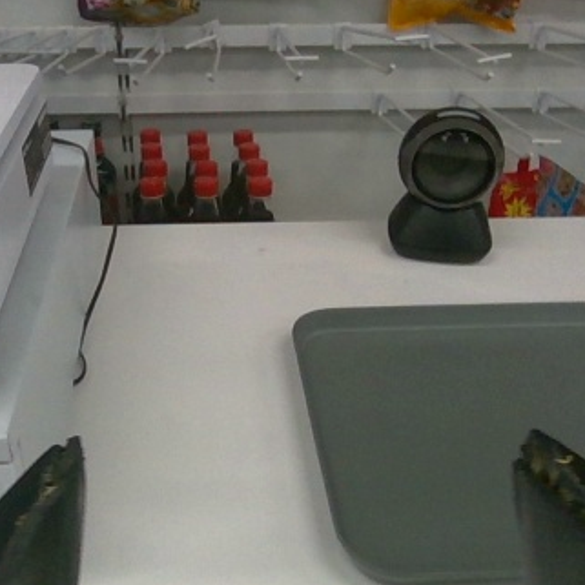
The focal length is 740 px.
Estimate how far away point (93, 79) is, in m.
1.081
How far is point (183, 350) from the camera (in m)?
0.551
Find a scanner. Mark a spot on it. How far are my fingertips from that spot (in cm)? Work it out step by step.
Where the fingertips would meet: pixel (293, 465), depth ≈ 10.0 cm
Scanner: pixel (447, 183), depth ≈ 66.1 cm
Ahead = object depth - fingertip depth = 66.1 - 10.0 = 56.1 cm
Right of the fingertips ≈ 18.7 cm
Down from the fingertips ≈ -12.7 cm
Straight-line distance = √(ahead² + right² + down²) = √(56.1² + 18.7² + (-12.7)²) = 60.5 cm
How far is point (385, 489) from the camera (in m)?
0.424
